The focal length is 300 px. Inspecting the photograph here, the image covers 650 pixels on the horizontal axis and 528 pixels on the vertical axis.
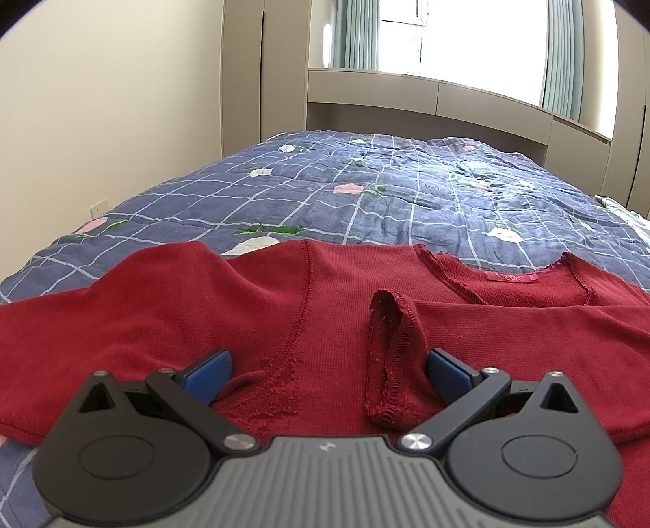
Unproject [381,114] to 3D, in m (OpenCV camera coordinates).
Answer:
(0.311, -0.975, 1.559)

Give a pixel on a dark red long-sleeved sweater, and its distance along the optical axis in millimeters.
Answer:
(333, 325), 167 millimeters

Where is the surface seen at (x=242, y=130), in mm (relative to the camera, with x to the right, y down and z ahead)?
(-520, -906, 1604)

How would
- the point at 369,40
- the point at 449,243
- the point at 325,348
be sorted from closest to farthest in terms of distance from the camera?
the point at 325,348
the point at 449,243
the point at 369,40

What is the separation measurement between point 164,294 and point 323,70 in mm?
1649

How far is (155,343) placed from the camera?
13.2cm

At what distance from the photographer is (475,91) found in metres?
1.204

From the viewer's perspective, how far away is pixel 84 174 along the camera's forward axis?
807 millimetres

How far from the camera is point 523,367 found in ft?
0.465

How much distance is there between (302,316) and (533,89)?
2.335m

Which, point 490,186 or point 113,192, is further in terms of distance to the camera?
point 113,192

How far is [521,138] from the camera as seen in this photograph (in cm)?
132.7

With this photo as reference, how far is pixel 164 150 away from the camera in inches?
47.65

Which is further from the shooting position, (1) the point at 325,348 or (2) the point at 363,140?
(2) the point at 363,140

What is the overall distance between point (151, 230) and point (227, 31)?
5.856 ft

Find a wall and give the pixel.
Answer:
(102, 102)

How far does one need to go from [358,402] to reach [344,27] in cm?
218.3

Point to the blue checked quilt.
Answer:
(366,191)

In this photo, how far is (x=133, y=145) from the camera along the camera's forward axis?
1015 mm

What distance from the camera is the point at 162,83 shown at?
1.035 m

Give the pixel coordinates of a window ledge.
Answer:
[427,94]
